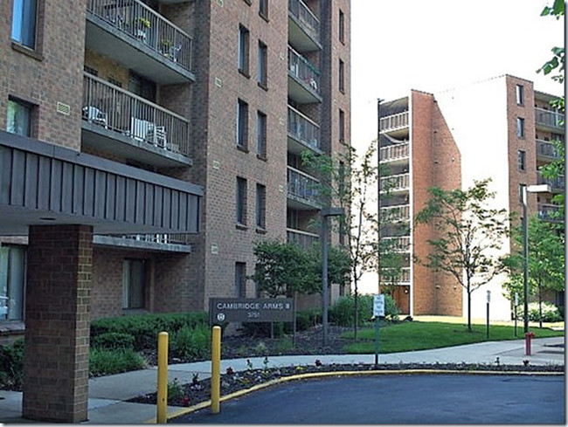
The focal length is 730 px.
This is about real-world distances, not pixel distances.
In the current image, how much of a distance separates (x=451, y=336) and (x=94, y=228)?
63.7 ft

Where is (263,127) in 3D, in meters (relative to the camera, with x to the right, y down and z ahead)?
(-0.82, -3.41, 28.98)

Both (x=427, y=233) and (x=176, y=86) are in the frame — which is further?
(x=427, y=233)

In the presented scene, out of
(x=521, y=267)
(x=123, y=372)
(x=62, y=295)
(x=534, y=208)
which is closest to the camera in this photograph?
(x=62, y=295)

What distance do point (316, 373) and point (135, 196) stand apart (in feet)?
24.7

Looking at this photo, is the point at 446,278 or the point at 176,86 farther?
the point at 446,278

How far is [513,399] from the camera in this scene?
12461 millimetres

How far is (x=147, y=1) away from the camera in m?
24.5

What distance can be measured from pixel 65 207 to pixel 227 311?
10.6m

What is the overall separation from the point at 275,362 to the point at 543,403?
256 inches

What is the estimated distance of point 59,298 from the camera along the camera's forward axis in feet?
31.0

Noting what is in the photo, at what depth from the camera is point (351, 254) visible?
24797 mm

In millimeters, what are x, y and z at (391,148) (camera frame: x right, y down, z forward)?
(8254, -5053, 56188)

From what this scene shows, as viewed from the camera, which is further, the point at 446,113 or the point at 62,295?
the point at 446,113

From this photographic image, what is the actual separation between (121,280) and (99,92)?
5850 mm

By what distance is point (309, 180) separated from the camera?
3459cm

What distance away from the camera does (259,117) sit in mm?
28766

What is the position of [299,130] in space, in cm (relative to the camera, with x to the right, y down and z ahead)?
(71, -383, 3362)

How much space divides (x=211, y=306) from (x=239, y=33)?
12935mm

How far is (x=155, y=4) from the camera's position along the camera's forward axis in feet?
81.5

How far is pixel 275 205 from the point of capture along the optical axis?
2959 centimetres

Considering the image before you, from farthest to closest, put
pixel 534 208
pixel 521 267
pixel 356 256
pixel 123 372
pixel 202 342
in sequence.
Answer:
pixel 534 208, pixel 521 267, pixel 356 256, pixel 202 342, pixel 123 372

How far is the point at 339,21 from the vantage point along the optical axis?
132 feet
